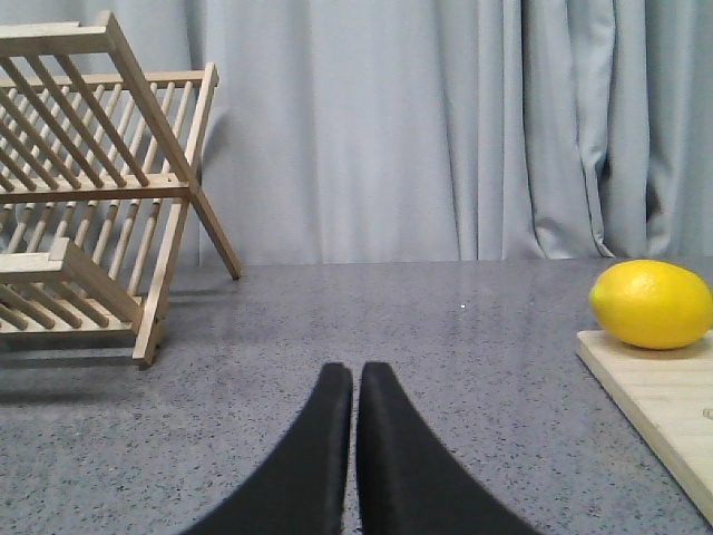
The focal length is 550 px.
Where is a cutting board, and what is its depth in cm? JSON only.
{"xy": [662, 389], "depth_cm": 34.9}
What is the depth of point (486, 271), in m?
0.711
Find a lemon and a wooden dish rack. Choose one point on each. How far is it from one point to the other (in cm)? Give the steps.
Lemon: at (652, 303), depth ≈ 37.9 cm
Wooden dish rack: at (62, 251), depth ≈ 35.6 cm
Gap across the image ≈ 39.3 cm
Depth gap = 37.9 − 35.6 = 2.3 cm
Total distance = √(gap across the image² + depth gap²) = √(39.3² + 2.3²) = 39.4 cm
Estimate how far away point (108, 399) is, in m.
0.409
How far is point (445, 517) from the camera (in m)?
0.062
